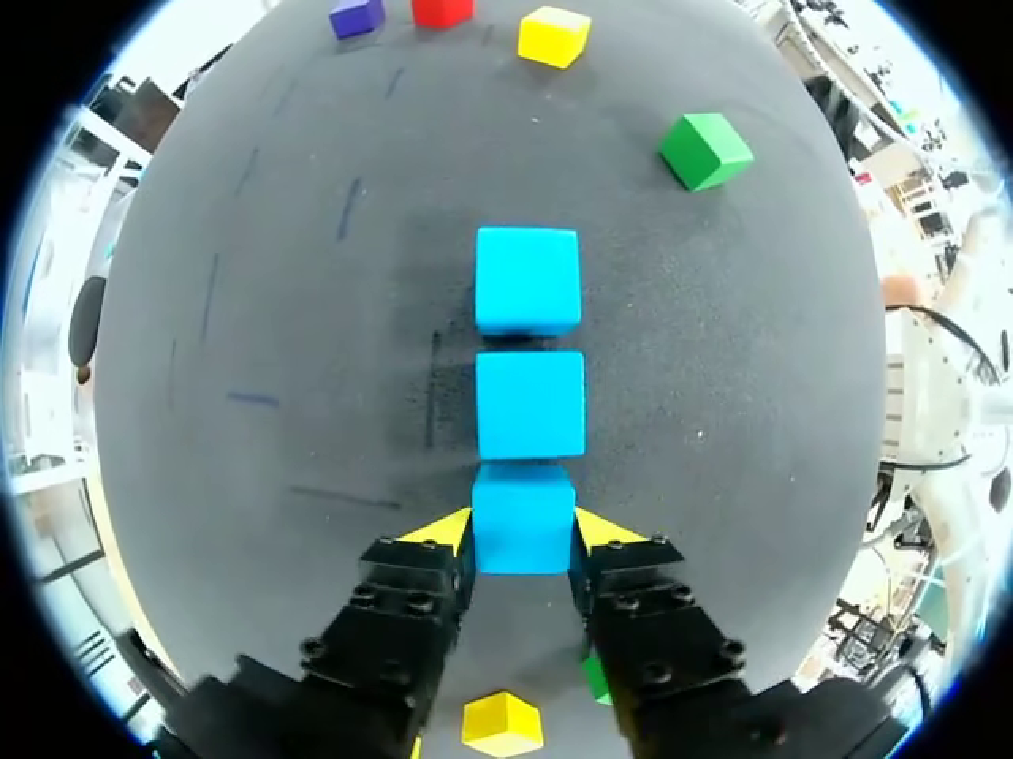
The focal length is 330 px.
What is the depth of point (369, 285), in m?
0.117
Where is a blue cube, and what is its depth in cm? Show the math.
Position in the image: (526, 264)
Endpoints: (475, 281), (580, 281)
Size in pixels = 580 - 475 = 105 px
True size ≈ 3.0 cm
Depth = focal length * true size / size in pixels = 330 * 3.0 / 105 = 9.4 cm
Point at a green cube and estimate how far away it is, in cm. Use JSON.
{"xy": [705, 151], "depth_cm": 10.1}
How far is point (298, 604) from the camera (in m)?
0.113
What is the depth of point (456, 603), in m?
0.072
